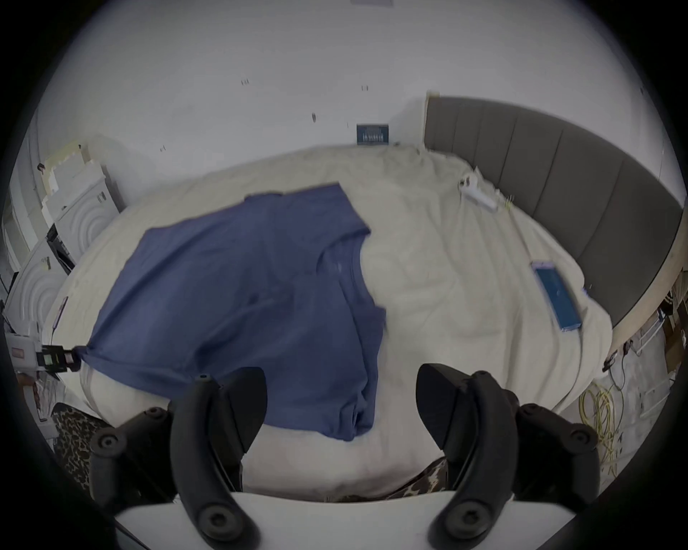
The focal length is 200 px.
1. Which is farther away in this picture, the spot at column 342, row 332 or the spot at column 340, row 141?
The spot at column 340, row 141
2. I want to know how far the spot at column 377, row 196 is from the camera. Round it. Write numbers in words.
Forty-four centimetres
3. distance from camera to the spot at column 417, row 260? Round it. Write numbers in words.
Thirty centimetres
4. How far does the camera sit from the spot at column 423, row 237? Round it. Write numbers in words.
Thirty-four centimetres
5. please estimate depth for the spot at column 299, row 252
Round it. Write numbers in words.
Thirty-three centimetres
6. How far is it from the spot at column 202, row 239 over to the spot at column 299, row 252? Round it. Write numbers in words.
Twenty-five centimetres
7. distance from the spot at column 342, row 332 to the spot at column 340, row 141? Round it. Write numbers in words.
One hundred seven centimetres
